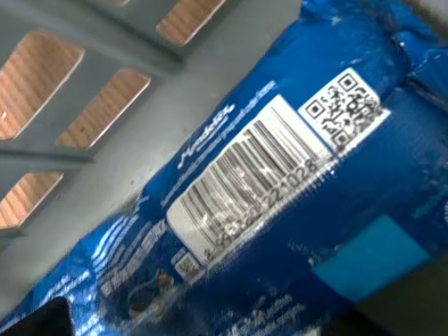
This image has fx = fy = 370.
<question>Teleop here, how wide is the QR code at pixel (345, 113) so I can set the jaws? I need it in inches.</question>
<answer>Best guess: 0.5 inches.</answer>
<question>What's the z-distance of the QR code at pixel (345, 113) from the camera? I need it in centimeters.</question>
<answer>6.7 centimeters from the camera.</answer>
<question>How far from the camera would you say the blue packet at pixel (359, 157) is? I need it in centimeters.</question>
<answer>6.6 centimeters, roughly.</answer>
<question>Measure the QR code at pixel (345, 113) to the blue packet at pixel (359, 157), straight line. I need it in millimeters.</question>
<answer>It's about 8 millimeters.</answer>
